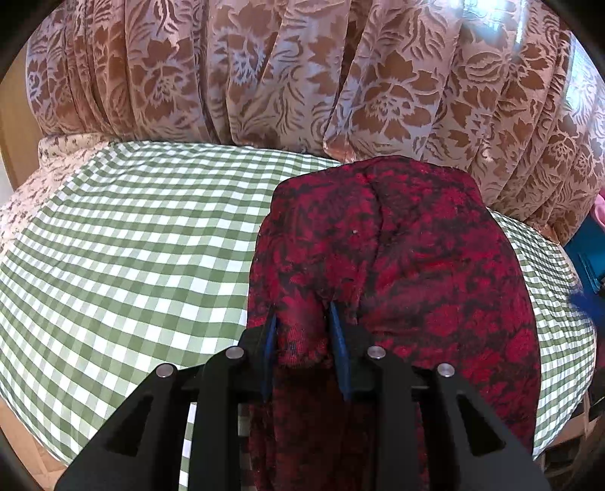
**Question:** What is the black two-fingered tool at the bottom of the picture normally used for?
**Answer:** It is normally used for gripping and picking up objects.

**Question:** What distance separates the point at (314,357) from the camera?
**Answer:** About 9.8 centimetres.

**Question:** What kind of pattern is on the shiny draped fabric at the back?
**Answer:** It has a pattern of flowers and leaves.

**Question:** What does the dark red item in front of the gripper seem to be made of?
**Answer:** It seems to be made of soft fabric.

